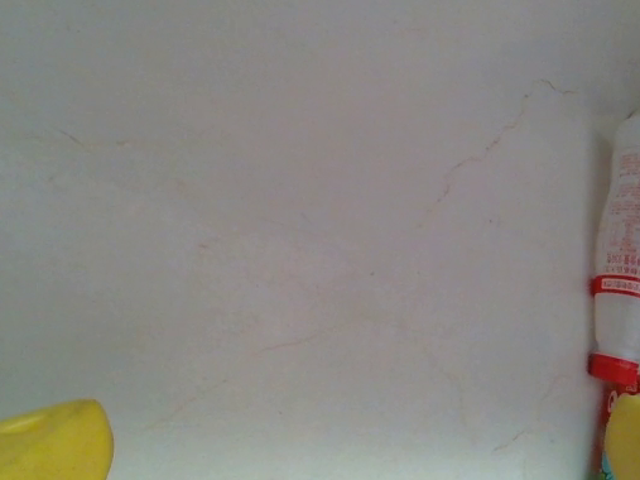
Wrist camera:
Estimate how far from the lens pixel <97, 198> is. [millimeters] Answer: 154 mm
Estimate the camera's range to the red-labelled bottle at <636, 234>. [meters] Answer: 0.344 m
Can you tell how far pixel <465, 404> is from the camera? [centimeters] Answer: 25.9 cm
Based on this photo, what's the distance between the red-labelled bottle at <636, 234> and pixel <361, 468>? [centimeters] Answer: 27.0 cm
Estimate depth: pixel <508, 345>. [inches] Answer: 11.4 in
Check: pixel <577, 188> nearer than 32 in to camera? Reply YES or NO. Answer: YES
